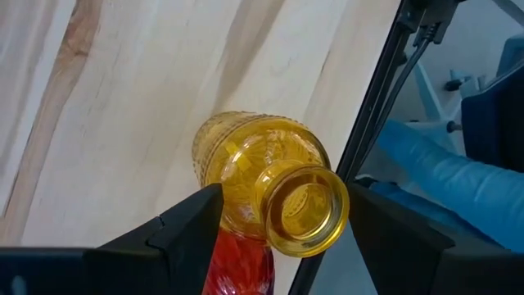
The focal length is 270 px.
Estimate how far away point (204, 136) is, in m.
0.172
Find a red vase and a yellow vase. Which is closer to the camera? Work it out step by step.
Red vase: at (241, 273), depth ≈ 15.1 cm
Yellow vase: at (259, 154), depth ≈ 11.7 cm
Comparison: 11.7 < 15.1
Closer to the camera: yellow vase
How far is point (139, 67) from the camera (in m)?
0.184
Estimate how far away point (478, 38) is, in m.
1.404
